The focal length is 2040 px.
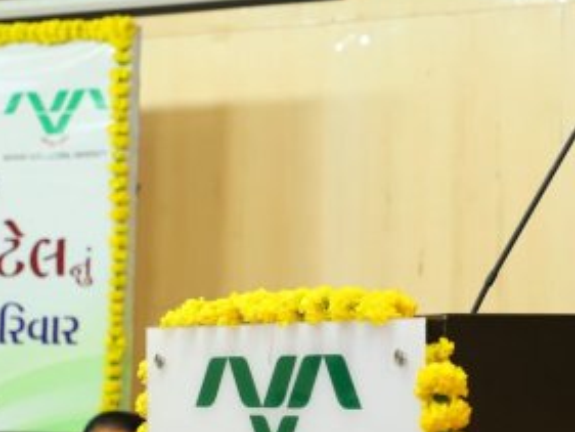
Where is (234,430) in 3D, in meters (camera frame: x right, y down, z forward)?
(-0.06, 0.25, 2.34)

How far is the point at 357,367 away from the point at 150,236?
4129mm

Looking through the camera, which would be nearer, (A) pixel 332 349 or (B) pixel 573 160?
(A) pixel 332 349

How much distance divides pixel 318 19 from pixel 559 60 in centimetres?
79

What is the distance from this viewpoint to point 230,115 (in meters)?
6.09

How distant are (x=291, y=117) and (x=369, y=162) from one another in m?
0.30

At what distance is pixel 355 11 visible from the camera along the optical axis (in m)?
5.86

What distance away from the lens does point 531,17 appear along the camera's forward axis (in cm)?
554

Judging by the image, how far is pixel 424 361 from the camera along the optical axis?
2045mm

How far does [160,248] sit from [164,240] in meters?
0.03

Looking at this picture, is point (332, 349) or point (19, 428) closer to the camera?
point (332, 349)

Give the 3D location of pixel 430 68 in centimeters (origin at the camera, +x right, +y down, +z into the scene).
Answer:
(40, -41, 571)

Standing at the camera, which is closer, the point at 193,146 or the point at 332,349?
the point at 332,349

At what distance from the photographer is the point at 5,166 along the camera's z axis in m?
6.12

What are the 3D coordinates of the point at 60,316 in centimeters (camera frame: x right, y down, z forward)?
(-66, 29, 595)

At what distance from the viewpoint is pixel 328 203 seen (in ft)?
19.3

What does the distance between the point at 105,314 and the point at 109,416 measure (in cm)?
65

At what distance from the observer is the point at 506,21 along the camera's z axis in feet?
18.3

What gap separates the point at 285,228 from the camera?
5963mm

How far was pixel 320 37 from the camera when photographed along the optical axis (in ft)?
19.4

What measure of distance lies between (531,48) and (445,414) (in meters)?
3.63
